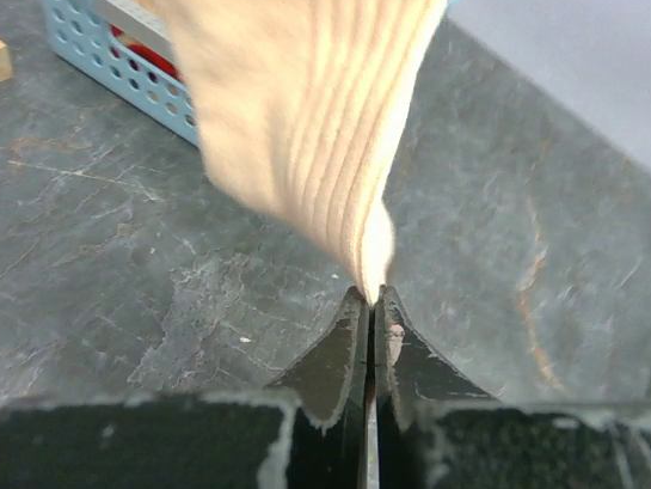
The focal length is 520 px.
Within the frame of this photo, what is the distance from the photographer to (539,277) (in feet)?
1.271

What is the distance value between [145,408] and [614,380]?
15.40 inches

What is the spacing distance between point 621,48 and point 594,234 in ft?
0.793

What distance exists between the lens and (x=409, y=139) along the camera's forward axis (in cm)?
44.0

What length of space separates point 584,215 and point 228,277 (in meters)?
0.331

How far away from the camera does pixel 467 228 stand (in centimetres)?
39.6

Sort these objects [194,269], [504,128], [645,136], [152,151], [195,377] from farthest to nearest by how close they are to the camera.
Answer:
[645,136], [504,128], [152,151], [194,269], [195,377]

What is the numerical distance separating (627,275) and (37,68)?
1.570 feet

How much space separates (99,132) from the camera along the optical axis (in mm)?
346

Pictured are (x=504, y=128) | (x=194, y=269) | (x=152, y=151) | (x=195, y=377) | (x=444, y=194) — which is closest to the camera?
(x=195, y=377)

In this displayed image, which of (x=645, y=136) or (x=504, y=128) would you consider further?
(x=645, y=136)

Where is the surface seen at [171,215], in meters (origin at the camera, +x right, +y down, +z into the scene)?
(-0.093, -0.018, 0.325)

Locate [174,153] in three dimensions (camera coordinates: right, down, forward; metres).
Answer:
(-0.099, -0.060, 0.354)

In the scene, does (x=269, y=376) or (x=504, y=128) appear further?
(x=504, y=128)

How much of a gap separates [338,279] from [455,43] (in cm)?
37.2

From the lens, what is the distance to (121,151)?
0.343 m

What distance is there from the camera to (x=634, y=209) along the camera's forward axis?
1.592 feet

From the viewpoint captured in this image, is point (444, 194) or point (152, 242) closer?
point (152, 242)

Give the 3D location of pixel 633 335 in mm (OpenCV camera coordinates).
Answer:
(242, 72, 382)

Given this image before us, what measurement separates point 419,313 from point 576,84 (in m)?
0.407

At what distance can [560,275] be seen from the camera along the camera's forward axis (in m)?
0.396

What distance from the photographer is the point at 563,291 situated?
387mm

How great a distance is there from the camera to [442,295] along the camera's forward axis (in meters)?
0.350
